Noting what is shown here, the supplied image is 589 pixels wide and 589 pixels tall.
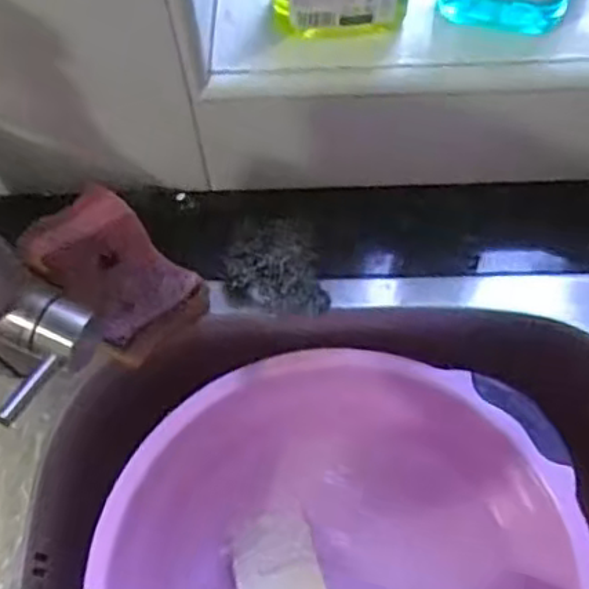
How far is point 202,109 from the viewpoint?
496 millimetres

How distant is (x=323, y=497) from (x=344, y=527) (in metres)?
0.030

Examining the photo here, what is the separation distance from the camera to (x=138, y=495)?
1.737 feet

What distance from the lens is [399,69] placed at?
49.7 centimetres

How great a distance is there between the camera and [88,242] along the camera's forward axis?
20.51 inches

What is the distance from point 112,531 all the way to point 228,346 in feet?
0.486

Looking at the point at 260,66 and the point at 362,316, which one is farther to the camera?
the point at 362,316

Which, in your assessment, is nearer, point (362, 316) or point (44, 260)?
point (44, 260)

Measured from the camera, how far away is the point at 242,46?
1.653 ft

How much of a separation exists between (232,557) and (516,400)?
0.812 ft

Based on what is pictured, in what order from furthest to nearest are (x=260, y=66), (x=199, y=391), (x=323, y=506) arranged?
(x=323, y=506)
(x=199, y=391)
(x=260, y=66)

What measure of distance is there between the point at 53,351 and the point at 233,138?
18.6 centimetres

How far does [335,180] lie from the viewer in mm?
565

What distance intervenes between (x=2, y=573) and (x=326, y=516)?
260 millimetres

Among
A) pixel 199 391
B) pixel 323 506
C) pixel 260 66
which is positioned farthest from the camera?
pixel 323 506

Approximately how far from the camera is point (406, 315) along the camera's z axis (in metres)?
0.566

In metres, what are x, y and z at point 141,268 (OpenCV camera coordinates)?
(-0.101, -0.017, 0.516)

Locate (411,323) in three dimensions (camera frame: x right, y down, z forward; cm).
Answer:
(8.5, 2.1, 56.9)

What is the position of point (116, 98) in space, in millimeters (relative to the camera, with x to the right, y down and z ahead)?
(-116, -127, 516)

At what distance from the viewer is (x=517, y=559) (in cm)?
54.0

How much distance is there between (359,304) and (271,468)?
16.2 cm

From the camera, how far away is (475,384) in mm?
545
